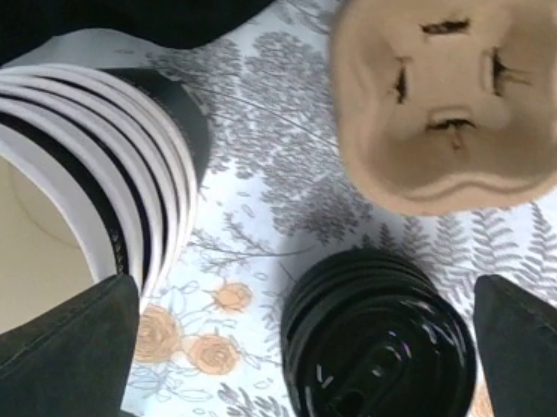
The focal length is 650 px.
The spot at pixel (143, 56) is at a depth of 32.8 cm.
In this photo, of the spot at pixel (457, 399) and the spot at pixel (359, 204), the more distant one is the spot at pixel (359, 204).
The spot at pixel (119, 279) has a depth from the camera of 14.0 cm.
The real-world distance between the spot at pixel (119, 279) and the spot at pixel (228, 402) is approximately 27.4 cm.
